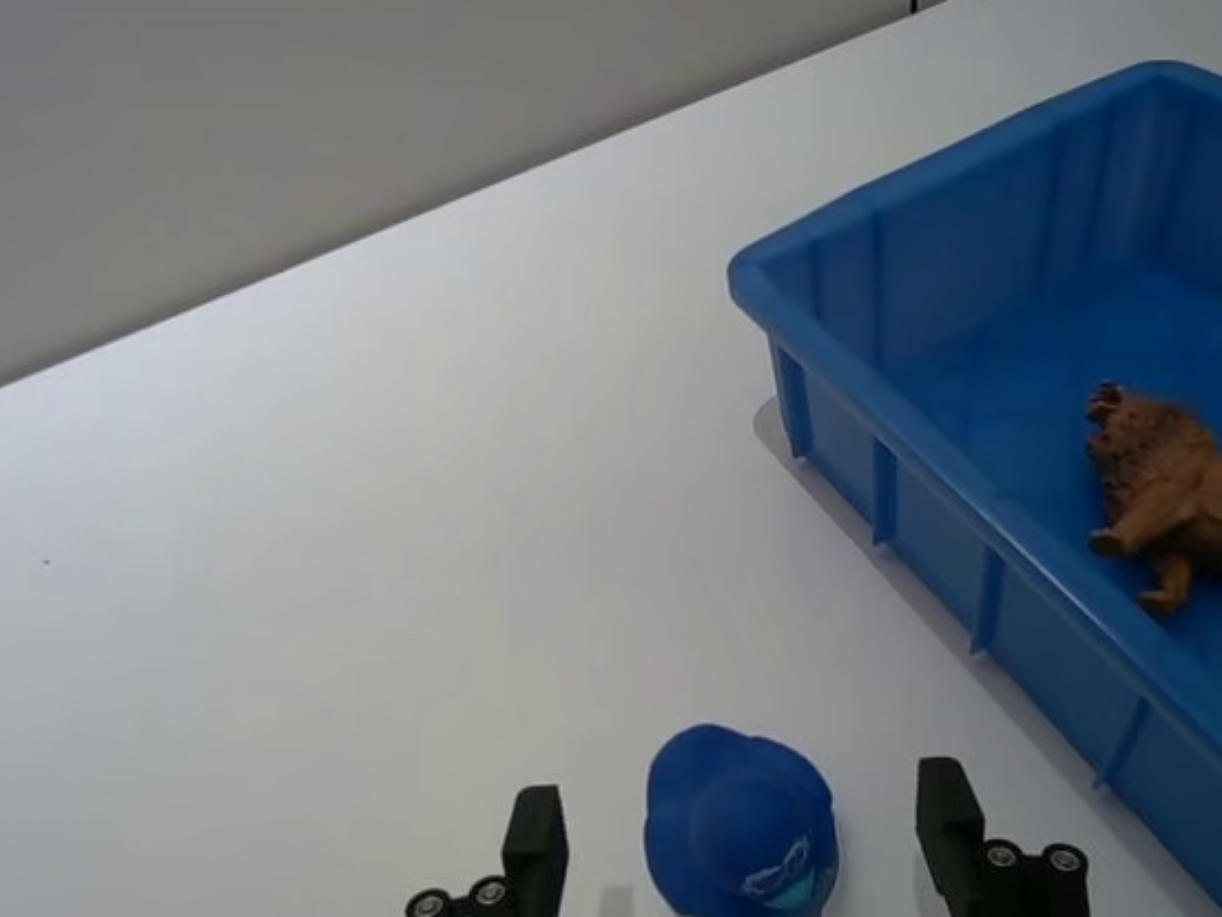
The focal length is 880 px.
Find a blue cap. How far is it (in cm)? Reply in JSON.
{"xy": [740, 831], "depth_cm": 18.2}
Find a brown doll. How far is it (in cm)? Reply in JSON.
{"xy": [1187, 508], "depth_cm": 22.9}
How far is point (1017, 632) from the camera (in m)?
0.219
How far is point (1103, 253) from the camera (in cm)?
33.4
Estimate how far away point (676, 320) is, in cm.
36.2
